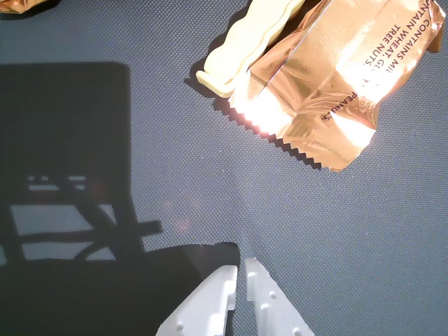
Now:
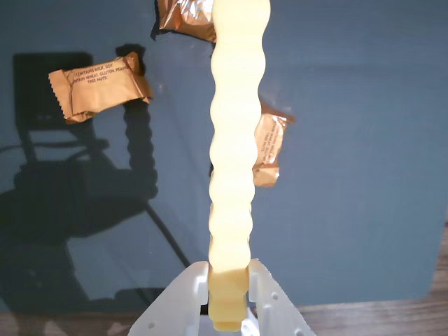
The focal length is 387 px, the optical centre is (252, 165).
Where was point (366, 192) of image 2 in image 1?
out of view
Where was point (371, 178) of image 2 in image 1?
out of view
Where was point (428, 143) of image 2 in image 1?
out of view
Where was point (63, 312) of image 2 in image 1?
out of view
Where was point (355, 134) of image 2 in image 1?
out of view
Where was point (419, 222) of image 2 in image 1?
out of view
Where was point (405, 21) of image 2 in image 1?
out of view
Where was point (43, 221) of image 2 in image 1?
out of view
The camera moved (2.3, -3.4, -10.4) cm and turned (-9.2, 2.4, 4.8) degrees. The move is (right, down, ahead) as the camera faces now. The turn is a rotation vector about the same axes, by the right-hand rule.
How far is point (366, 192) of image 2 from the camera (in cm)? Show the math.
In image 1: out of view, so can't triangulate
Depth by eye ≈ 23.4 cm
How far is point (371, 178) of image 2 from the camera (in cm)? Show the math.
In image 1: out of view, so can't triangulate
Depth by eye ≈ 23.2 cm
